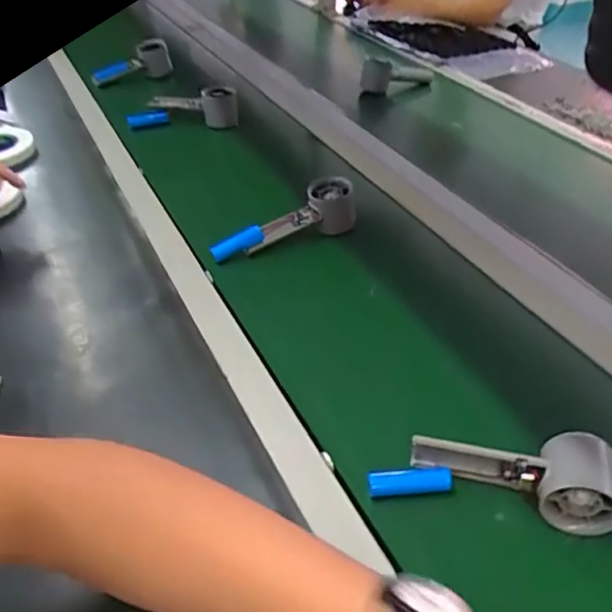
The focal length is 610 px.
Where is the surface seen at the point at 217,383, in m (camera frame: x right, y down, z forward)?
(-0.083, 0.073, 0.574)

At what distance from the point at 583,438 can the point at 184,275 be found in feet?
1.518

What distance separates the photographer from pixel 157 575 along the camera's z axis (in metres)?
0.324

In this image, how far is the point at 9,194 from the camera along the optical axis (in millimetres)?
790

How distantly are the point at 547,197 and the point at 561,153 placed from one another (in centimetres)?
13.6

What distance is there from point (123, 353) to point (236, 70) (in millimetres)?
863

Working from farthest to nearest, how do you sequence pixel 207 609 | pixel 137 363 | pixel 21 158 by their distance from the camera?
pixel 21 158, pixel 137 363, pixel 207 609

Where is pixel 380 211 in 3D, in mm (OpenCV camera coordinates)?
(121, -154, 989)

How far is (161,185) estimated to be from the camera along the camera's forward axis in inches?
41.08

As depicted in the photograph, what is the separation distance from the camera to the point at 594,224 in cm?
133.6

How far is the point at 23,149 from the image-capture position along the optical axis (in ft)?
2.973

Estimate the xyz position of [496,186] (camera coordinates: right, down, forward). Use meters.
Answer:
(0.420, -0.265, 1.349)

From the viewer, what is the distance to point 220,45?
1.230 metres

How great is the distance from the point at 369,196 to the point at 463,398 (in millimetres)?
360

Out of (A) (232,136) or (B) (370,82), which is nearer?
(A) (232,136)

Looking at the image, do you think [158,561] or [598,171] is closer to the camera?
[158,561]

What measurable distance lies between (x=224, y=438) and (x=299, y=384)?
0.236 m

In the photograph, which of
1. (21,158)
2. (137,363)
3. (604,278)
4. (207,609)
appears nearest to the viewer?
(207,609)

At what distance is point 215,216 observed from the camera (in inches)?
42.94

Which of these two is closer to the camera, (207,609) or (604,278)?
(207,609)

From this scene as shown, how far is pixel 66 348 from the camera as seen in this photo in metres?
0.609

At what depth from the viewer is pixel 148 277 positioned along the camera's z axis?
73.8 cm

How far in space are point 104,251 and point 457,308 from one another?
0.613m
